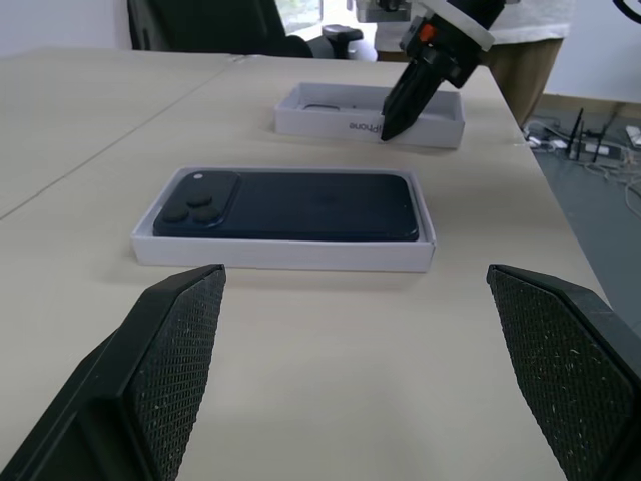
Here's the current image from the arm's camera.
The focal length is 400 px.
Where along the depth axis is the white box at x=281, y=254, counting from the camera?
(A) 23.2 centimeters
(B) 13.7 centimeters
A
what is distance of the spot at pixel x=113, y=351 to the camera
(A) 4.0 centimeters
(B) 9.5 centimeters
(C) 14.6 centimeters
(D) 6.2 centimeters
D
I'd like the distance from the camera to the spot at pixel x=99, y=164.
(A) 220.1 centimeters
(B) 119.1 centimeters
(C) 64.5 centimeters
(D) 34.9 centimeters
D
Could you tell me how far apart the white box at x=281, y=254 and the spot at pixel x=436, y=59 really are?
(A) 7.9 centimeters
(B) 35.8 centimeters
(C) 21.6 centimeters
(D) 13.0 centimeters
C
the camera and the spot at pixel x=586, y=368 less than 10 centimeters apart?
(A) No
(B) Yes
B
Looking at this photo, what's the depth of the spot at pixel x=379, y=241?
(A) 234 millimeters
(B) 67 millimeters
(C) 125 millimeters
A
